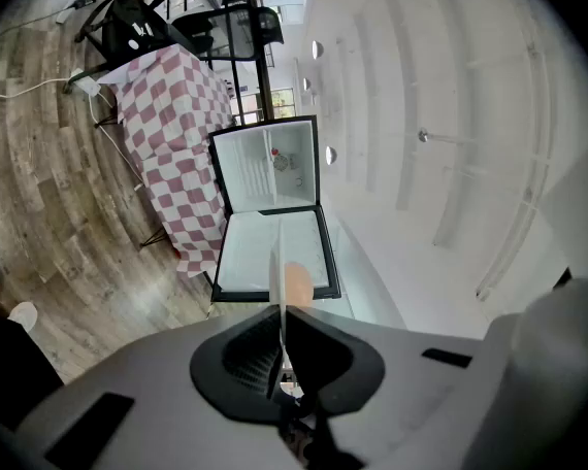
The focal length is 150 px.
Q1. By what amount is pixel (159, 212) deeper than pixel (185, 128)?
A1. around 17.6cm

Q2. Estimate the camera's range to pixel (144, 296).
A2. around 81.3cm

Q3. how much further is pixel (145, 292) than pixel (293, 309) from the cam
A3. around 73.0cm

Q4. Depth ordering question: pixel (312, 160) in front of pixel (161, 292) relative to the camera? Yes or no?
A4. yes

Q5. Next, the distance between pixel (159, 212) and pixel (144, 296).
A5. around 73.3cm

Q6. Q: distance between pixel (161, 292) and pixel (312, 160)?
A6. around 145.9cm

